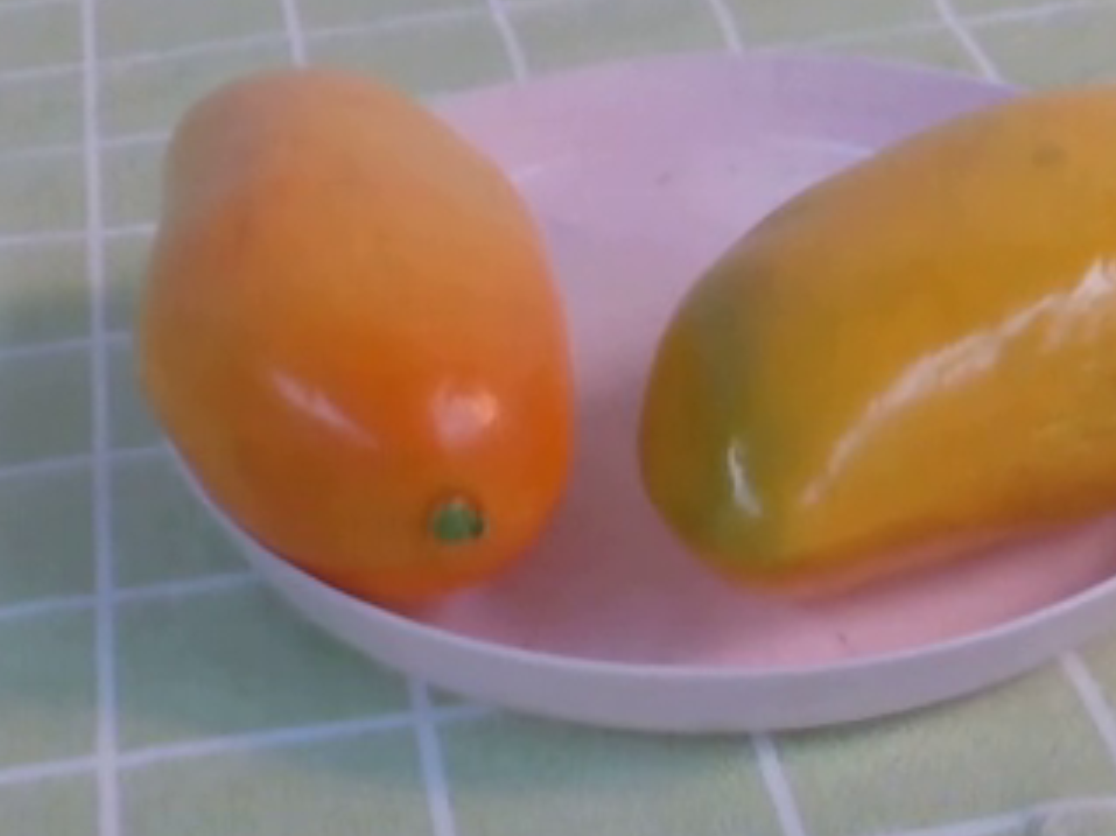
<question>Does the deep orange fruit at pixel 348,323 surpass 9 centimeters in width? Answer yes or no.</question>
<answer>no</answer>
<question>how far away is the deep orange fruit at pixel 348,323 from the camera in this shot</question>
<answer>28.9 centimeters</answer>
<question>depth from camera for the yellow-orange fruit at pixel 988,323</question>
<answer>27.9 centimeters</answer>
